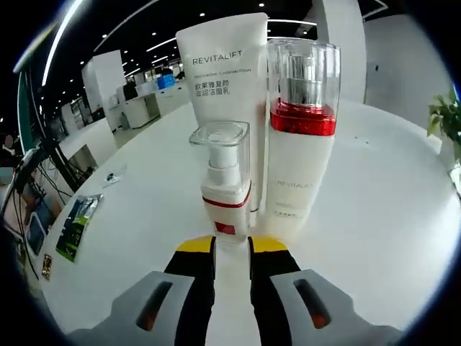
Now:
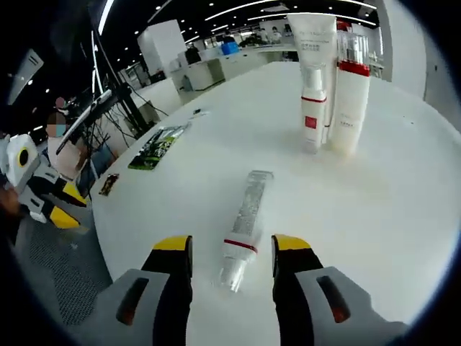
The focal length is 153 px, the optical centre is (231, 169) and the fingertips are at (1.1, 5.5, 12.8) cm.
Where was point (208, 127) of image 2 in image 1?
[122, 202]
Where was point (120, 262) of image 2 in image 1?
out of view
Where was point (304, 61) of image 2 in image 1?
[202, 121]
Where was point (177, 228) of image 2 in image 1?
out of view
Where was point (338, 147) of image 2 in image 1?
[275, 235]
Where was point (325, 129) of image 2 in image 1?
[253, 214]
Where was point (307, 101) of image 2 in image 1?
[214, 205]
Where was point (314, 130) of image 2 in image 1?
[232, 235]
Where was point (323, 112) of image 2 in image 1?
[244, 213]
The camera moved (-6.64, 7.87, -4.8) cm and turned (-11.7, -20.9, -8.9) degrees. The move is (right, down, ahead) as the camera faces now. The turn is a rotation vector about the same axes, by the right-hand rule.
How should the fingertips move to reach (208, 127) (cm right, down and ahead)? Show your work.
Match in image 1: (122, 202)
Lens distortion: too large to triangulate
Depth by eye: about 31.0 cm
Right of the camera: about -4.9 cm
Down from the camera: about -8.8 cm
Offset = (right, down, depth) - fingertips = (-4.9, -8.8, 31.0) - (1.1, 5.5, 12.8) = (-6.0, -14.3, 18.2) cm
Is that point where the fingertips would close? no
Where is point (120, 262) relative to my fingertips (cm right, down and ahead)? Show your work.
Match in image 1: out of view, so can't triangulate
Depth by eye: about 14.1 cm
Right of the camera: about -15.5 cm
Down from the camera: about 12.9 cm
Offset = (right, down, depth) - fingertips = (-15.5, 12.9, 14.1) - (1.1, 5.5, 12.8) = (-16.6, 7.4, 1.3) cm
Is that point where the fingertips would close? no
